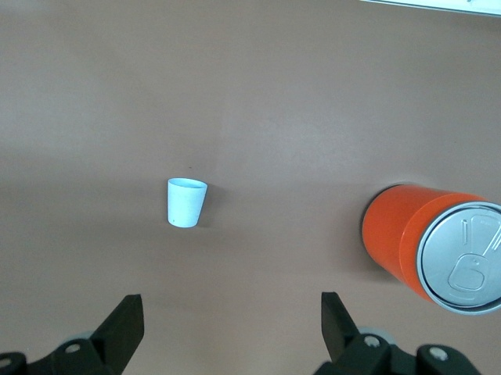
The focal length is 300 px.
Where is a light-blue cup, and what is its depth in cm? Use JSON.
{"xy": [185, 191], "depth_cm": 55.9}
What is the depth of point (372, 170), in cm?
61.9
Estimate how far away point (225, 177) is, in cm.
62.4
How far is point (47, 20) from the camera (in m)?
0.597
